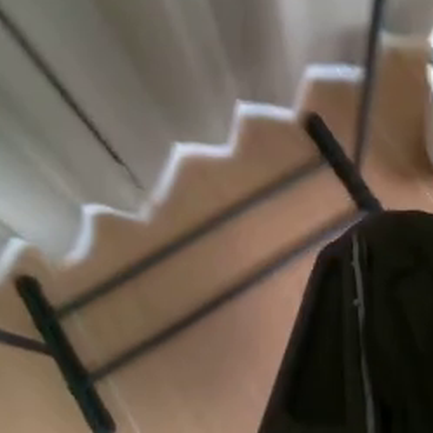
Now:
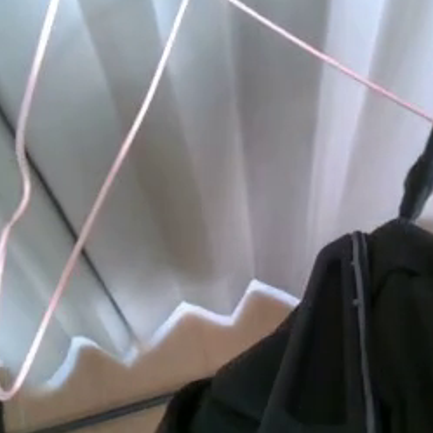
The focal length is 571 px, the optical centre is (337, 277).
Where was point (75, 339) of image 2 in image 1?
[86, 208]
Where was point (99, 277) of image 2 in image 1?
[87, 122]
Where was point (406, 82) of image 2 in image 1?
out of view
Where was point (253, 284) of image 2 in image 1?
[239, 105]
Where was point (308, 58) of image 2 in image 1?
out of view
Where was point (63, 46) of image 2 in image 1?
out of view
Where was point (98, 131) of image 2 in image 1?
out of view
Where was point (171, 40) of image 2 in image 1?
out of view
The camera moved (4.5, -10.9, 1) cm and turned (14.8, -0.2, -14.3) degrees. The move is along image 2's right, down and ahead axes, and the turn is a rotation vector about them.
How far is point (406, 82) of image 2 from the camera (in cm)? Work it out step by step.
Same point in image 1: out of view, so can't triangulate
Depth ≈ 91.4 cm
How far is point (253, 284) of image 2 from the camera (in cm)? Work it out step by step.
Same point in image 1: (239, 105)
Lens distortion: small
With the camera's turn undone = (239, 105) rotated by (-14.8, 0.2, 14.3) degrees = (271, 239)
Disparity in y = 239 − 284 = -45 px
Pixels from centre = 239 − 277 = -38 px
Depth = (focal length × move down − pixels from centre × move ahead) / disparity = (571 × (-10.9) − (-38) × 1) / (-45) = (-6223.9 − (-38)) / (-45) = -6185.9 / (-45) = 137.5 cm
